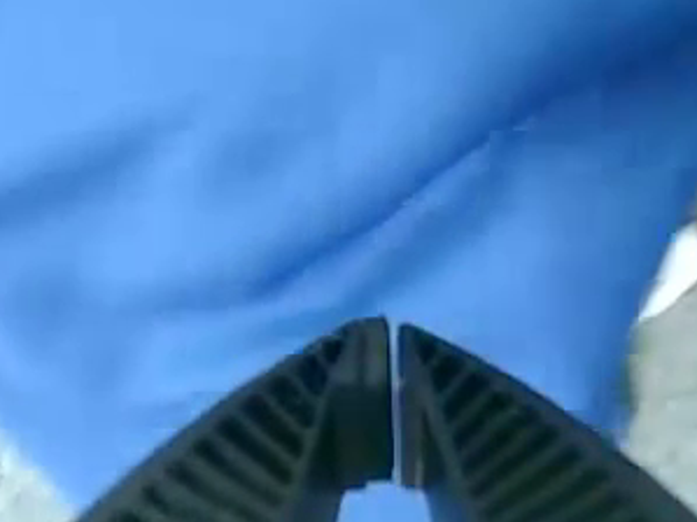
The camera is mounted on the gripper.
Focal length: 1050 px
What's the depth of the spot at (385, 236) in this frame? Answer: Its depth is about 18.0 cm.
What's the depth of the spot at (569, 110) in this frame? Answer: Its depth is about 16.6 cm.
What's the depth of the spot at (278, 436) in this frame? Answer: Its depth is about 11.3 cm.
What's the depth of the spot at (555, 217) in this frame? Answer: Its depth is about 17.2 cm.
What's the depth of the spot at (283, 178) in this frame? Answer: Its depth is about 16.8 cm.
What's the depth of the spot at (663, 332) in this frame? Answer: Its depth is about 20.2 cm.
